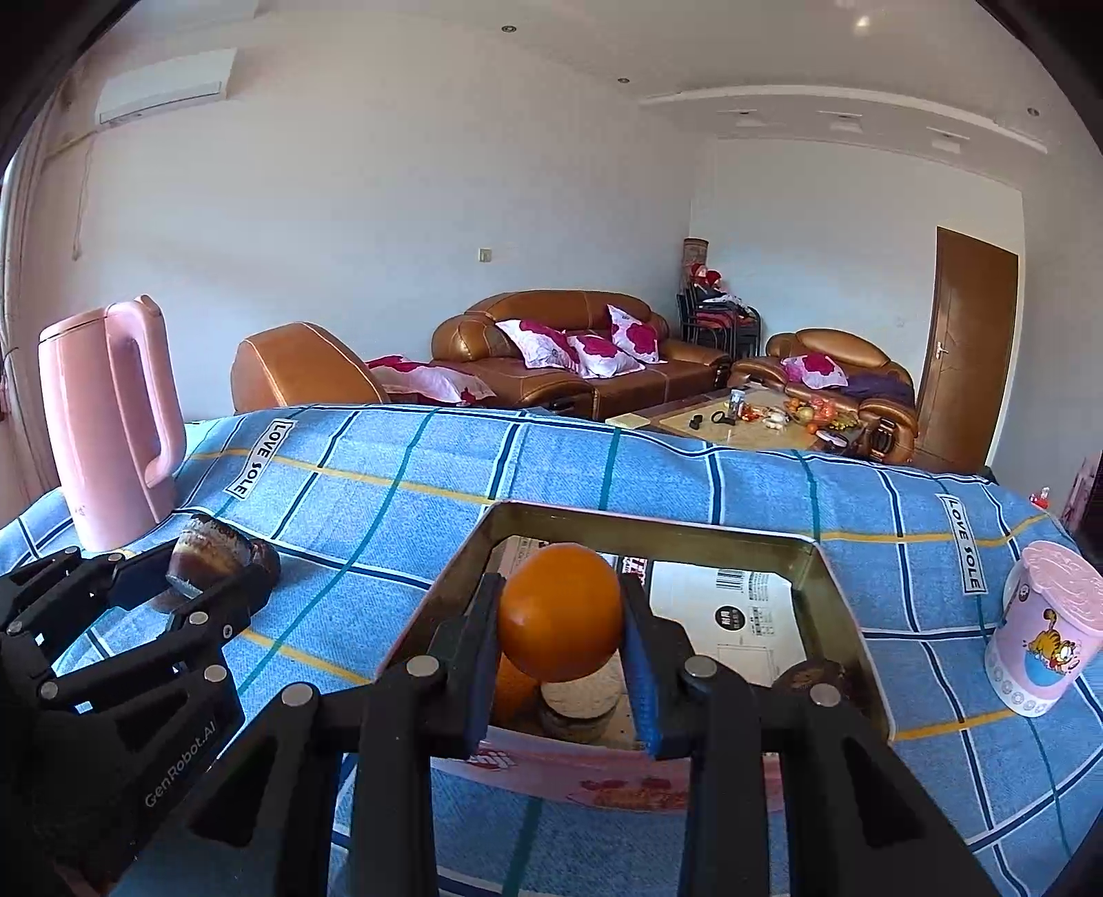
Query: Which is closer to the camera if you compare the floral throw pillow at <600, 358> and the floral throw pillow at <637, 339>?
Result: The floral throw pillow at <600, 358>.
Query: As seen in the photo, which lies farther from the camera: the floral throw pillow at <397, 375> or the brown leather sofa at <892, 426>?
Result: The brown leather sofa.
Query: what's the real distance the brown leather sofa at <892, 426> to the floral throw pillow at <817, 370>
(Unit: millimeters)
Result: 744 mm.
